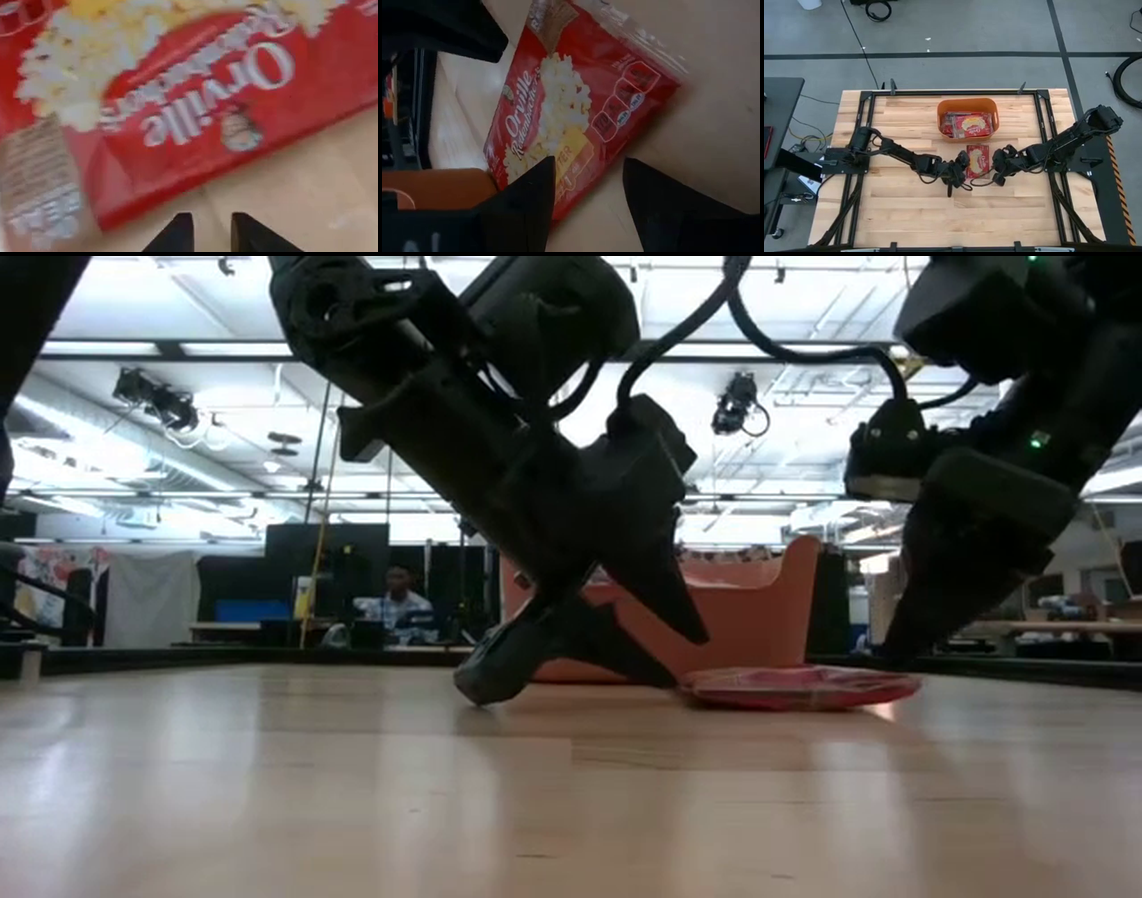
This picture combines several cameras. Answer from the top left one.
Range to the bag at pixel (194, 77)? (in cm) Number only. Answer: 12.7
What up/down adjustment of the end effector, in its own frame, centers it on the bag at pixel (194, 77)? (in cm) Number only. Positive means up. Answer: +3.7
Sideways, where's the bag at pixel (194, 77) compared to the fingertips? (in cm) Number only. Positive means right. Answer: -0.6
